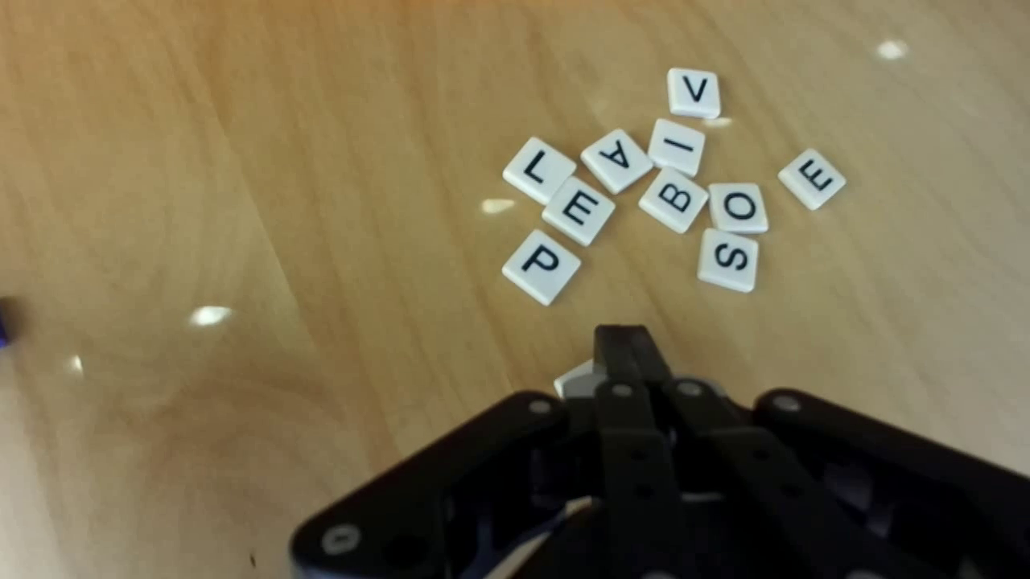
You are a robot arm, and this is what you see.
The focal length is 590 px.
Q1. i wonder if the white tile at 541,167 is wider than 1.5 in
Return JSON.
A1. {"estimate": false}

